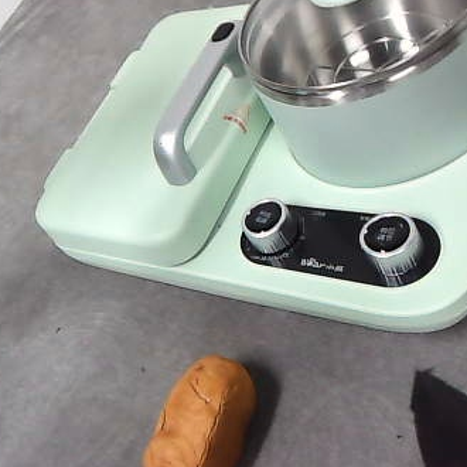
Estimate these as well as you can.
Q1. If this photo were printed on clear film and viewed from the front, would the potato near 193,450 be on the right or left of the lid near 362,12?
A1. Left

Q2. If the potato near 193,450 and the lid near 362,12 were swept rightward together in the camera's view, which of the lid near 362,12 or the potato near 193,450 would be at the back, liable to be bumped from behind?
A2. The potato

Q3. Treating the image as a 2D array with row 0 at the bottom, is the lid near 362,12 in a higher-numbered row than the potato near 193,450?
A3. Yes

